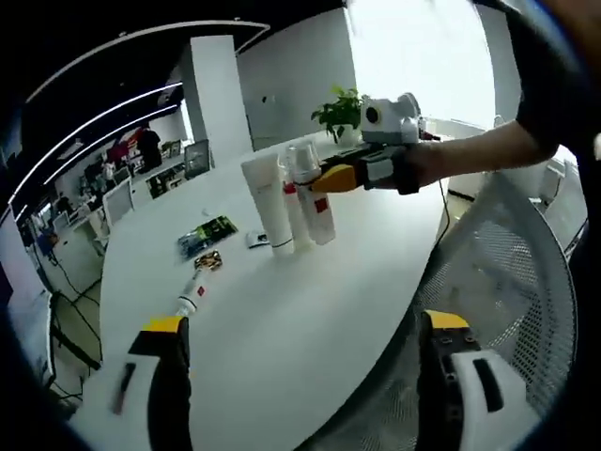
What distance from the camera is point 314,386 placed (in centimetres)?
17.3

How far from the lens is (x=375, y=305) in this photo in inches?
9.98

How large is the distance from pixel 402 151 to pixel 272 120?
3.539 m

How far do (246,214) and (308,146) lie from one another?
0.379 m

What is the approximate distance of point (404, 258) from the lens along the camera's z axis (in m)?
0.316

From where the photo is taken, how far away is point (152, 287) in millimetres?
332

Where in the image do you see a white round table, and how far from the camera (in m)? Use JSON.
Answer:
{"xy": [310, 311], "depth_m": 0.266}

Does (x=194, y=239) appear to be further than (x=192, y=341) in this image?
Yes

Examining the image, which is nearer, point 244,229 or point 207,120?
point 244,229

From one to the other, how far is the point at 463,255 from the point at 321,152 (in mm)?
876

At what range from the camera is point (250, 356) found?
21.3 centimetres

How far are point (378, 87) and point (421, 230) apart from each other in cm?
240.9

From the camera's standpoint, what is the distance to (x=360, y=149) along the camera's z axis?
260mm

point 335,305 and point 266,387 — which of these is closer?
point 266,387

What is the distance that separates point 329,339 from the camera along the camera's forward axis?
0.224m

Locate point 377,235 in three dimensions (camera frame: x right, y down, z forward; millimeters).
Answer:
(147, 20, 380)

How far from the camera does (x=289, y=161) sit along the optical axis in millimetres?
200

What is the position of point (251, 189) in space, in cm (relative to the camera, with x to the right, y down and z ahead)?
(-7.9, -5.4, 28.6)
